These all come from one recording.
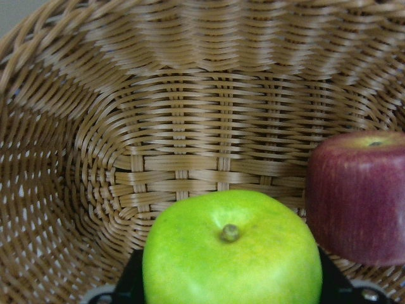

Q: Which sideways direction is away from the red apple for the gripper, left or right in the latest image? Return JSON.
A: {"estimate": "left"}
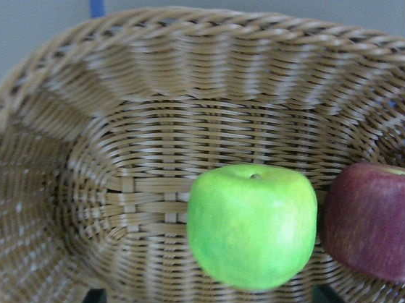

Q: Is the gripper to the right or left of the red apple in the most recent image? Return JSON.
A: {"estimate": "left"}
